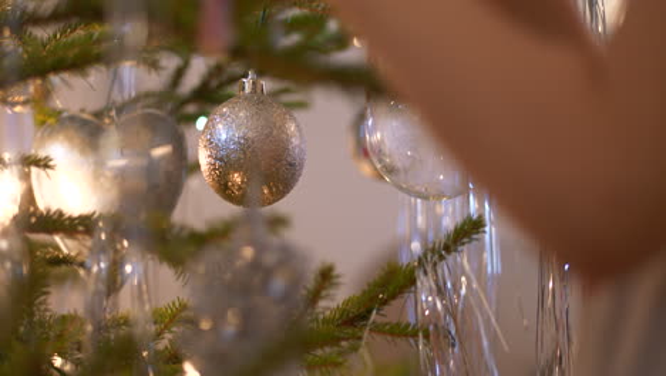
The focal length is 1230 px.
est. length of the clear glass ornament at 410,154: 6.3 cm.
